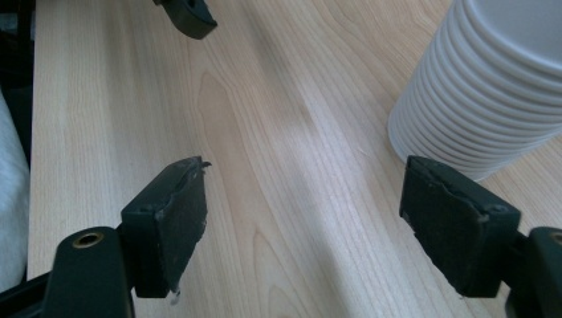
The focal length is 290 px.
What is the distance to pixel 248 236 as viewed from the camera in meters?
0.164

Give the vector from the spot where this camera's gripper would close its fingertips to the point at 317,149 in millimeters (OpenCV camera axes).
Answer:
(15, -13, 76)

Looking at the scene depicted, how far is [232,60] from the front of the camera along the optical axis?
8.82 inches

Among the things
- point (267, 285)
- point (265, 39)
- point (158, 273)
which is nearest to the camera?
point (158, 273)

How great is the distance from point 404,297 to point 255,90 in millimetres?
160

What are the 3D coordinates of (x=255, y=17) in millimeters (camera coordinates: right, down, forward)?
(-22, -120, 245)

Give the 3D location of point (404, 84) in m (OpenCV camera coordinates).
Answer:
(0.092, -0.055, 0.212)

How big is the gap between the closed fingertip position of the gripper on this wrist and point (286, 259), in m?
0.067

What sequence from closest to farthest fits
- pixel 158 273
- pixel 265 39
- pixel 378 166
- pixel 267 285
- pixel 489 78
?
pixel 158 273 < pixel 489 78 < pixel 267 285 < pixel 378 166 < pixel 265 39

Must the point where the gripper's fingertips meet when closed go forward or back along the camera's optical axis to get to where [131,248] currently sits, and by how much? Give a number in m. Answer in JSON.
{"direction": "back", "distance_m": 0.047}

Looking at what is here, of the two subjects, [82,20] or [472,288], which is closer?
[472,288]

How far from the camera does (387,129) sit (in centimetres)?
19.4

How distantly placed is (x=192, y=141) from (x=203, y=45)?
0.089 metres

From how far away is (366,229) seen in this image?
0.165 meters

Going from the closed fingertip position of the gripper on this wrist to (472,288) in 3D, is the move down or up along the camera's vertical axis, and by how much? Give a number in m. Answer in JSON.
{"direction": "down", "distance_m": 0.025}

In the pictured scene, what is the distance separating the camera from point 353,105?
0.667 ft

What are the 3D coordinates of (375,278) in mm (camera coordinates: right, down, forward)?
(51, 64, 153)

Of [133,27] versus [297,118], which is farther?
[133,27]

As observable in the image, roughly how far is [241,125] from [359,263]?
0.114 metres

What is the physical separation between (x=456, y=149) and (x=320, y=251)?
0.293 ft

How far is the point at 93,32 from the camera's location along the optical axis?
0.241 meters

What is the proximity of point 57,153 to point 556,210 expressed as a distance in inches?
12.32

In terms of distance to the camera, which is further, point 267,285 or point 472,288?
point 267,285

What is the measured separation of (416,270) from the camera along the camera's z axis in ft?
0.506

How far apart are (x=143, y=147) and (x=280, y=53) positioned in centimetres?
12.3

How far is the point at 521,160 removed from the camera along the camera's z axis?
18.2 centimetres

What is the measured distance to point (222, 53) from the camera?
0.228 m
